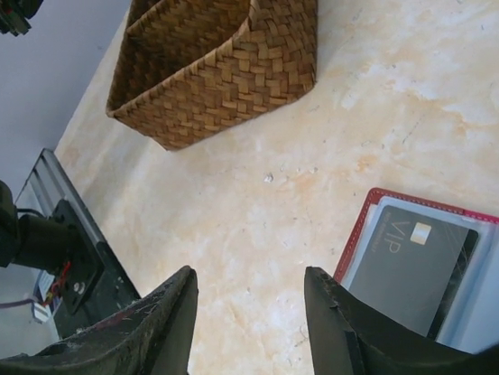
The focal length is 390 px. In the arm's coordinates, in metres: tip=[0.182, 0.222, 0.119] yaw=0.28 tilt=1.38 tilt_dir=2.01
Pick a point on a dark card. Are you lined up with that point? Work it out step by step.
Dark card: pixel (412, 266)
Going straight down, the gripper lands at: (374, 319)
Error right in the image ≈ 0.030 m
Error up in the image ≈ 0.022 m
Image right, in the arm's axes = (cos(yaw), sin(yaw)) = (cos(0.28), sin(0.28)) = (0.961, 0.276)
Image up, in the arm's axes = (-sin(yaw), cos(yaw)) = (-0.276, 0.961)
Move = error right * image right + error up * image up = 0.030 * (0.961, 0.276) + 0.022 * (-0.276, 0.961) = (0.023, 0.029) m
Goal = tip + move = (0.182, 0.222) + (0.023, 0.029) = (0.205, 0.251) m
Distance to move = sqrt(0.023^2 + 0.029^2) = 0.037 m
Lined up (within 0.02 m)? 0.037 >= 0.02, so no
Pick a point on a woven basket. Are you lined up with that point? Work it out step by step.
Woven basket: pixel (216, 63)
Going straight down, the gripper lands at: (374, 319)
Error right in the image ≈ -0.064 m
Error up in the image ≈ 0.182 m
Image right, in the arm's axes = (cos(yaw), sin(yaw)) = (cos(0.28), sin(0.28)) = (0.961, 0.276)
Image up, in the arm's axes = (-sin(yaw), cos(yaw)) = (-0.276, 0.961)
Move = error right * image right + error up * image up = -0.064 * (0.961, 0.276) + 0.182 * (-0.276, 0.961) = (-0.112, 0.157) m
Goal = tip + move = (0.182, 0.222) + (-0.112, 0.157) = (0.070, 0.379) m
Distance to move = sqrt((-0.112)^2 + 0.157^2) = 0.193 m
Lined up (within 0.02 m)? 0.193 >= 0.02, so no
